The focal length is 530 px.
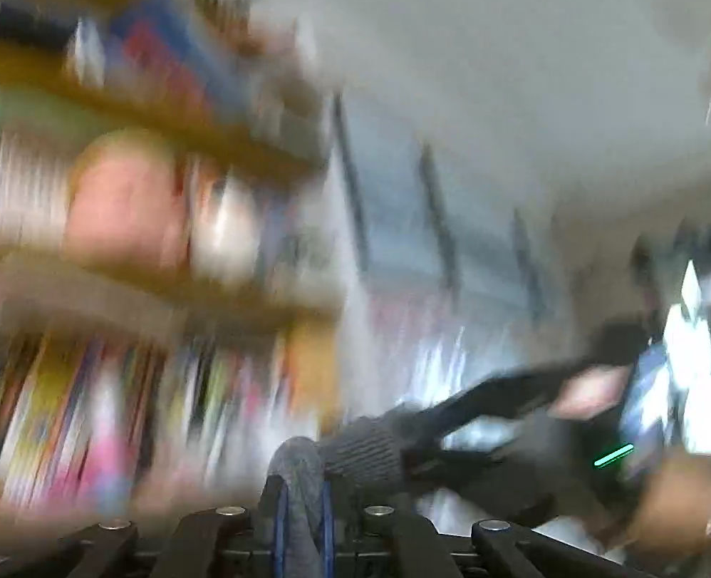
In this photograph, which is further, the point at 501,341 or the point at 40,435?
the point at 501,341

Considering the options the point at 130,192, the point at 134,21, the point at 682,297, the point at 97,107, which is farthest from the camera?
the point at 682,297

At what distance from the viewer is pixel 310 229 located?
1055mm

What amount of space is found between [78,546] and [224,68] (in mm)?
862

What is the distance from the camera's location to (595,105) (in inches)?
106.52

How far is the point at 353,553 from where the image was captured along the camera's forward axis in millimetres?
87

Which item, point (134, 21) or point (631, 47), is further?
point (631, 47)

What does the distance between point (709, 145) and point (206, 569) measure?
3928 mm

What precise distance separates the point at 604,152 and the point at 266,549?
354.9 centimetres

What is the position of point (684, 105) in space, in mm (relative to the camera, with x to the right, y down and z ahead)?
(2009, -1171, 2661)

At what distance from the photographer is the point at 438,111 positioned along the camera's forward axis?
2399 millimetres

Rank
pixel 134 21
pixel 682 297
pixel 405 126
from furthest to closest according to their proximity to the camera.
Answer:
pixel 682 297 > pixel 405 126 > pixel 134 21

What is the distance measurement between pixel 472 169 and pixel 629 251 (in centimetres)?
157.0

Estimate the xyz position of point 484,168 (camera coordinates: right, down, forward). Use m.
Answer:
(0.702, -0.664, 2.802)

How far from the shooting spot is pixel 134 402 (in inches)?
25.36

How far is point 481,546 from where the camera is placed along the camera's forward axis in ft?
0.277

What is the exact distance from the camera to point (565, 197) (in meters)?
3.531

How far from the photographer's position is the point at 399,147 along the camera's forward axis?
6.692 feet

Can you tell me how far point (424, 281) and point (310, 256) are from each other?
1.011 m

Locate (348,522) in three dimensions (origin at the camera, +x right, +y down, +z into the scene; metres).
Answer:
(-0.001, 0.046, 0.099)

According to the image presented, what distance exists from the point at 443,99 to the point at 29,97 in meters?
2.099

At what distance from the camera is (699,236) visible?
10.353 ft

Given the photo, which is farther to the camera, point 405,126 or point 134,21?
point 405,126
